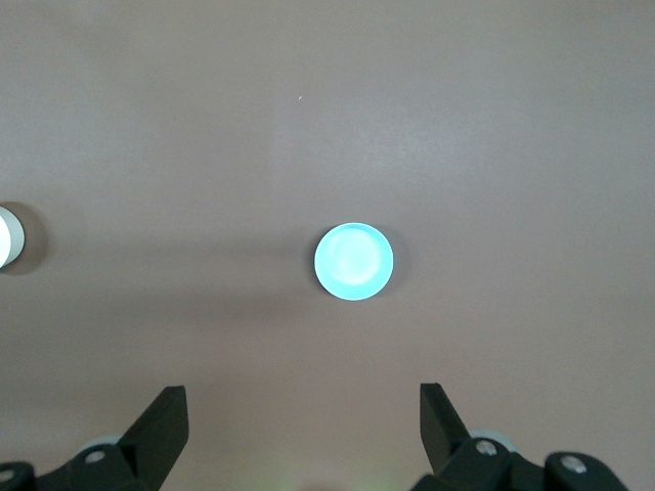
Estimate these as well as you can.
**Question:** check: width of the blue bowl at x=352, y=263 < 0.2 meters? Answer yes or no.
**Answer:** yes

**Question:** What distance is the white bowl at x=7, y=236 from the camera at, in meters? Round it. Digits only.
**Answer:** 0.59

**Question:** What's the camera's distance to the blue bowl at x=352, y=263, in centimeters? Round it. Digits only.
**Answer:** 63

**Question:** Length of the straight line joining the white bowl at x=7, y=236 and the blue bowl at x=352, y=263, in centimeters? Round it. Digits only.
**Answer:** 53

